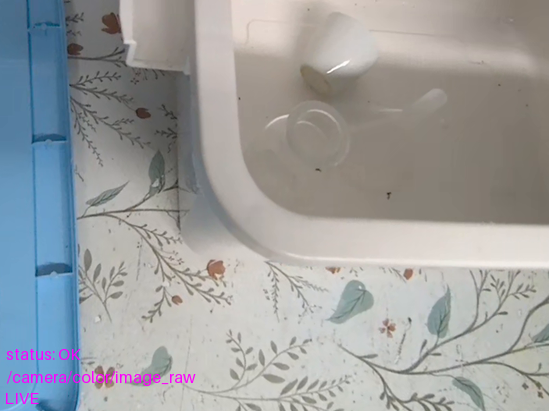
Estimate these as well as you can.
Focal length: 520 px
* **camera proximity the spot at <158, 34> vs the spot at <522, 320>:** The spot at <158, 34>.
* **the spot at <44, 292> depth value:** 0.28 meters.
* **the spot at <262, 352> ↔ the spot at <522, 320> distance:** 0.18 meters.
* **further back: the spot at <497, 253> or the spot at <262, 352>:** The spot at <262, 352>.
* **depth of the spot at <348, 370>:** 0.34 meters.
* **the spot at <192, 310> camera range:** 0.32 meters.
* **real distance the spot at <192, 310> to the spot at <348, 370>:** 0.10 meters.
